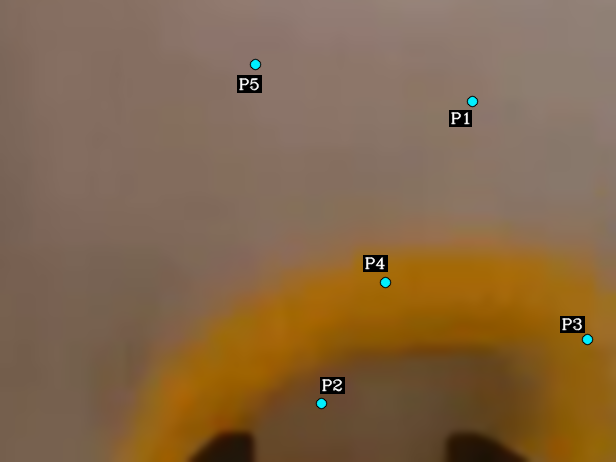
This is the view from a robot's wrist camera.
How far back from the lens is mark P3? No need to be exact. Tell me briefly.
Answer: From where the picture was taken, mark P3 is about 5 inches away.
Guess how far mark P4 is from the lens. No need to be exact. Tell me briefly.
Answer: From the viewpoint of this photo, mark P4 is 5 inches away.
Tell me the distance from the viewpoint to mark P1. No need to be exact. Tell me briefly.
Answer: In camera coordinates, mark P1 has a depth of 5 inches.
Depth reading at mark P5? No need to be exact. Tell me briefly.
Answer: The distance between the lens and mark P5 is 5 inches.
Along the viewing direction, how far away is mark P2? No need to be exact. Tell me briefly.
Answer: Measured from the camera, mark P2 is 5 inches away.
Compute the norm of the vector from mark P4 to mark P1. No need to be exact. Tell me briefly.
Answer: A string stretched from mark P4 to mark P1 would measure 1 inch.
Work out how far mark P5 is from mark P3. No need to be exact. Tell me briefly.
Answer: The vector from mark P5 to mark P3 has a length of 2 inches.
